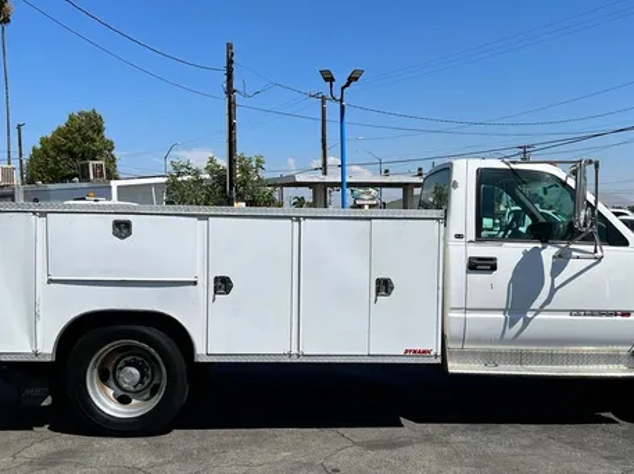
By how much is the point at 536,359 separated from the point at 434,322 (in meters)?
0.89

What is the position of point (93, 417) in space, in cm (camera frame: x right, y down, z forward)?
(-170, 138, 553)

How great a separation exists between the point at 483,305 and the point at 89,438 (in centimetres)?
324

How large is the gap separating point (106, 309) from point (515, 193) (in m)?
3.30

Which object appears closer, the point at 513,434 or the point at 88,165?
the point at 513,434

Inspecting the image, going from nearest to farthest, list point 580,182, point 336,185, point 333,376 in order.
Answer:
point 580,182 < point 333,376 < point 336,185

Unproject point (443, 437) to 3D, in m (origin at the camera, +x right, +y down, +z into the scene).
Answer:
(0.99, 1.57, 5.59)

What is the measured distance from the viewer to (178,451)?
5329 millimetres

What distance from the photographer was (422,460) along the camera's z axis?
5.07 m

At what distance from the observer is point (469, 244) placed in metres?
5.61

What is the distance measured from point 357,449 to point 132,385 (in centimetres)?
180

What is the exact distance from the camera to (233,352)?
550 centimetres

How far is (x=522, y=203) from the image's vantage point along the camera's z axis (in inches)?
226

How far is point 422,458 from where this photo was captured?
16.8ft

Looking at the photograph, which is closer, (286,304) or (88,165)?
(286,304)

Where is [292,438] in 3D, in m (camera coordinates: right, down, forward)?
(-0.19, 1.57, 5.59)

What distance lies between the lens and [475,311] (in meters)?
5.62

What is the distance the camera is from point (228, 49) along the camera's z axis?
1163 inches

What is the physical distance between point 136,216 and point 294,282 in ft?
4.12

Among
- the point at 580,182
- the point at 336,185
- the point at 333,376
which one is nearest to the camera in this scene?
the point at 580,182

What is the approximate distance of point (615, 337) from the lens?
5651mm

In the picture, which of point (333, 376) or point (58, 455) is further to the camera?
point (333, 376)

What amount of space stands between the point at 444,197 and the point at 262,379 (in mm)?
2955
